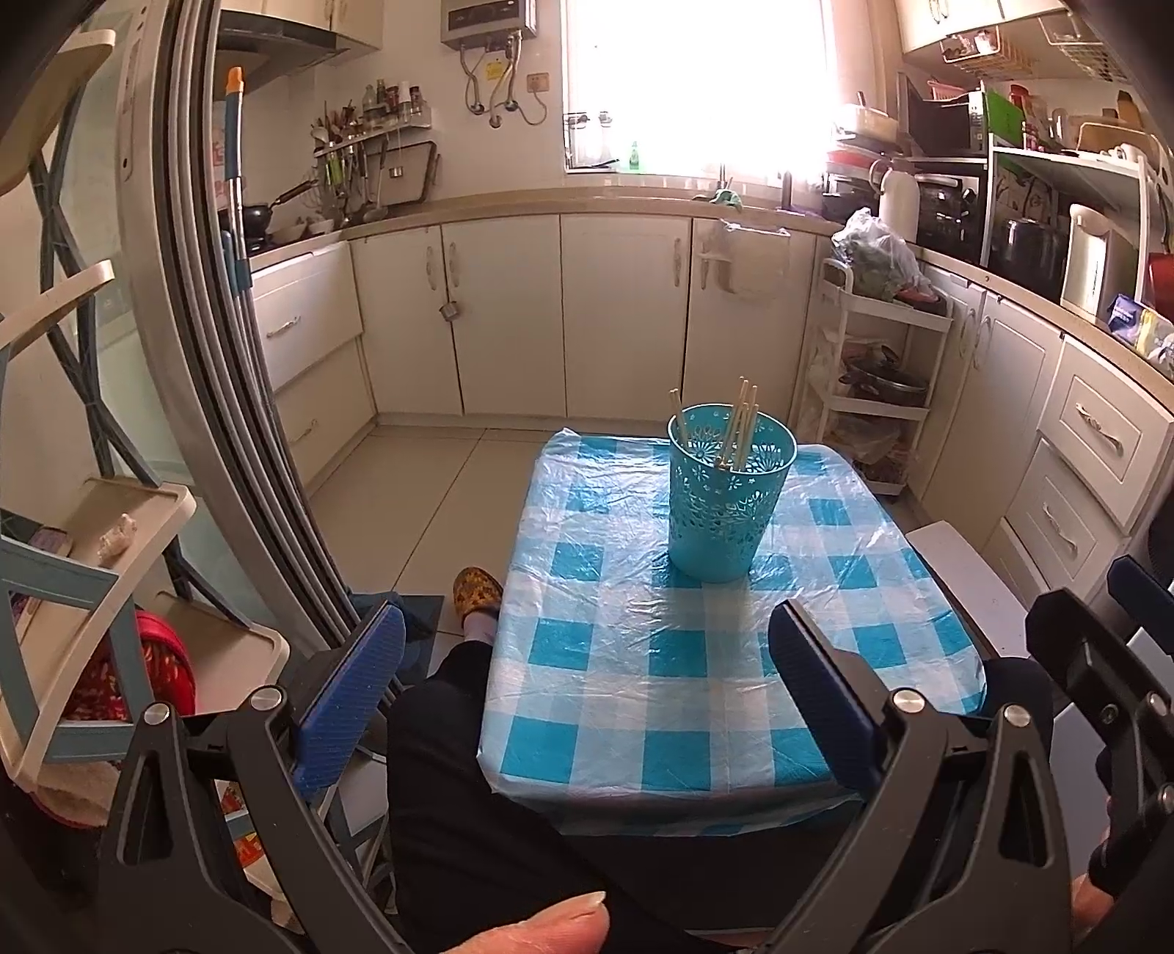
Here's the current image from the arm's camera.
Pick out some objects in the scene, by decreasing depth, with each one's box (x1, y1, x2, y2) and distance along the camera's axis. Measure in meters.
- clear plastic bag: [824, 412, 903, 466]; 1.146 m
- clear plastic bag: [701, 220, 790, 301]; 1.006 m
- black frying pan: [219, 179, 317, 240]; 0.975 m
- white rolling cart: [803, 258, 952, 495]; 0.949 m
- white thermos jug: [869, 161, 920, 243]; 0.912 m
- patterned slipper: [453, 567, 503, 624]; 0.906 m
- clear plastic bag: [832, 208, 931, 301]; 0.823 m
- teal plastic basket: [668, 404, 797, 583]; 0.412 m
- blue checkered tablecloth: [479, 430, 985, 834]; 0.368 m

